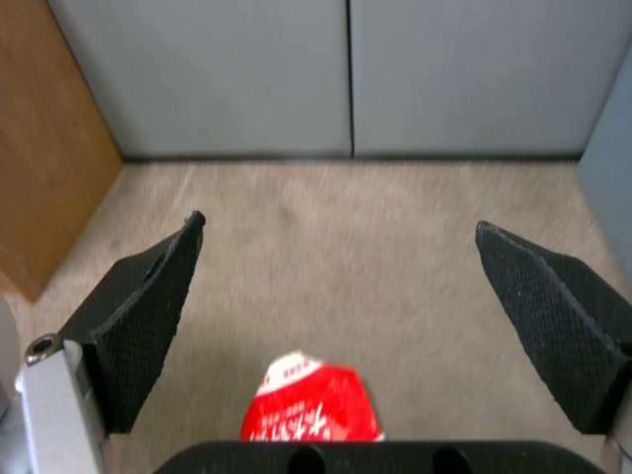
(1) Give me the range from the camera to the grey panelled wall located at [264, 73]. In cm, please.
Solution: 59.8
(2) Measure the straight-line distance from the grey panelled wall located at [264, 73] to the red-and-white carton located at [310, 401]. In cm, please.
Solution: 45.0
(3) Farther one, the carpet located at [343, 243] or the red-and-white carton located at [310, 401]?
Solution: carpet
(4) Let me know the depth of point [187, 43]. In cm, please.
Solution: 59.1
(5) Which is farther out, point [274, 20] or point [243, 375]?
Solution: point [274, 20]
(6) Point [178, 207] closer than 100 centimeters to the lens? Yes or no?
Solution: Yes.
